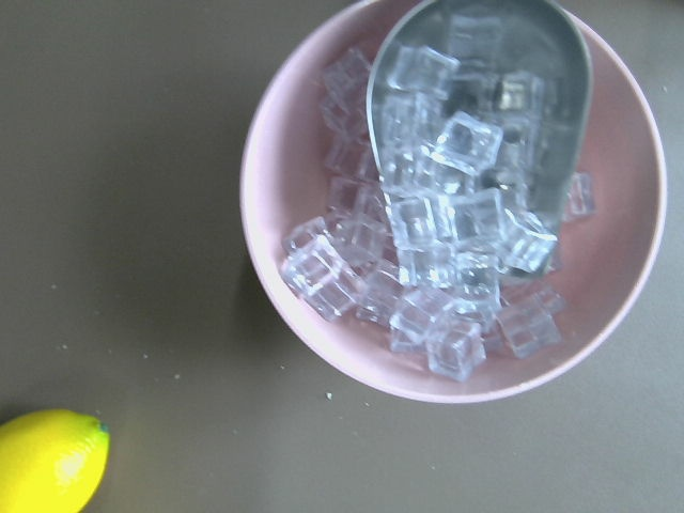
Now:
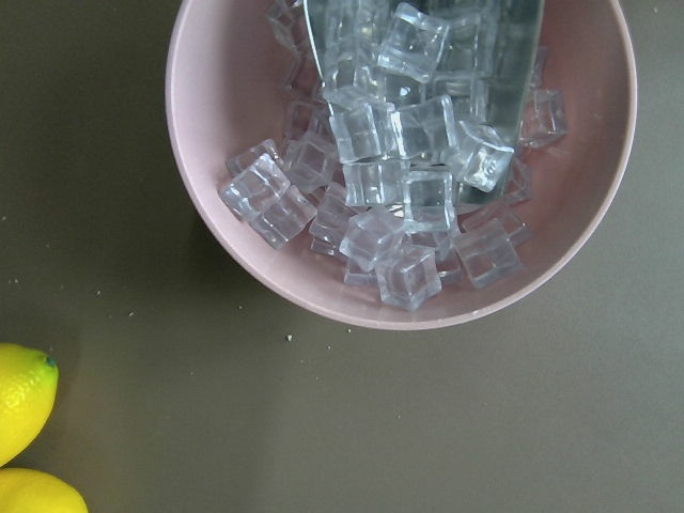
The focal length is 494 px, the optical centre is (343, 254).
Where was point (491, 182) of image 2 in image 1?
[534, 264]
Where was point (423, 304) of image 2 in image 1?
[470, 373]
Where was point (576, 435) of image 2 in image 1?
[599, 481]
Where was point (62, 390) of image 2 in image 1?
[109, 451]
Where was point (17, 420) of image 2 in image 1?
[77, 489]
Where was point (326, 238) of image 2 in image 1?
[371, 308]
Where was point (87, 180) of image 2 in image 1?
[134, 247]
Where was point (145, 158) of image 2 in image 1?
[191, 226]
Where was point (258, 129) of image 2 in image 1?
[306, 205]
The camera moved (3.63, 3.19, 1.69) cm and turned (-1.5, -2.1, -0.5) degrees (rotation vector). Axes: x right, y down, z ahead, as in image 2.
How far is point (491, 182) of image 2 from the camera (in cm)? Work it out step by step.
In image 1: (534, 264)
Lens distortion: small
With the camera's turn undone = (534, 264) rotated by (1.5, 2.1, 0.5) degrees = (555, 253)
Disparity in y = 253 − 182 = 71 px
Pixels from centre = 253 − 254 = -1 px
Depth = (focal length × move down − pixels from centre × move ahead) / disparity = (494 × 3.19 − (-1) × 1.69) / 71 = (1575.86 − (-1.69)) / 71 = 1577.55 / 71 = 22.2 cm
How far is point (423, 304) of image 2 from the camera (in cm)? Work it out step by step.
In image 1: (470, 373)
Lens distortion: small
With the camera's turn undone = (470, 373) rotated by (1.5, 2.1, 0.5) degrees = (488, 362)
Disparity in x = 488 − 423 = 65 px
Pixels from centre = 488 − 343 = 145 px
Depth = (focal length × move right − pixels from centre × move ahead) / disparity = (494 × 3.63 − 145 × 1.69) / 65 = (1793.22 − 245.05) / 65 = 1548.17 / 65 = 23.8 cm
